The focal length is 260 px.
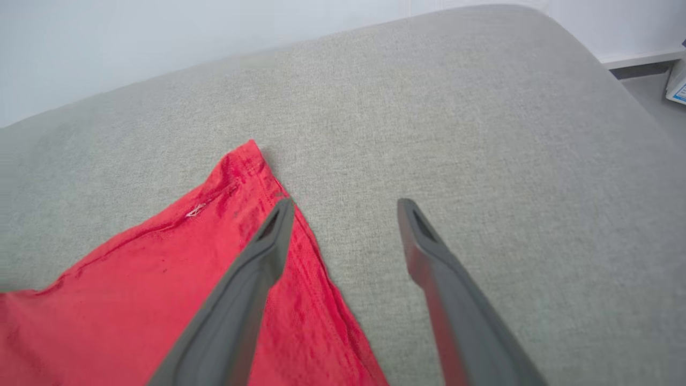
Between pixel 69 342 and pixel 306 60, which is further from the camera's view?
pixel 306 60

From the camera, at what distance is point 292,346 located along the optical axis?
16.4 cm

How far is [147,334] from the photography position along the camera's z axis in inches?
7.17

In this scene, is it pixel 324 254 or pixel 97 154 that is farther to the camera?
pixel 97 154

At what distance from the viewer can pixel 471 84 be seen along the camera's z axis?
0.848ft

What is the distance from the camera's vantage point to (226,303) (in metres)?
0.065

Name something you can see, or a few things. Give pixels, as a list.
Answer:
- small box (678,86)

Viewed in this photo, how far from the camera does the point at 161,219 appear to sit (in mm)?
229

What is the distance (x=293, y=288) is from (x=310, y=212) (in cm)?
5.9

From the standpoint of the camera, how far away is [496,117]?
0.232 metres

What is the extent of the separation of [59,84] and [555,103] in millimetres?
972

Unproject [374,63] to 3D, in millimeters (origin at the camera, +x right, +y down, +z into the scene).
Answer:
(38, -148, 304)

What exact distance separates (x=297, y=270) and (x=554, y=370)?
0.543ft

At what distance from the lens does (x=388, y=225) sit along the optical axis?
0.643 feet

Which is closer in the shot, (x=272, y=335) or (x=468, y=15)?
(x=272, y=335)

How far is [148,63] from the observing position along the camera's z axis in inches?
22.53

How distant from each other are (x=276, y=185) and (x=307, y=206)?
3.6 centimetres

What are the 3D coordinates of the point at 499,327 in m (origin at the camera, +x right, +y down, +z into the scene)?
(0.036, 0.031, 0.058)
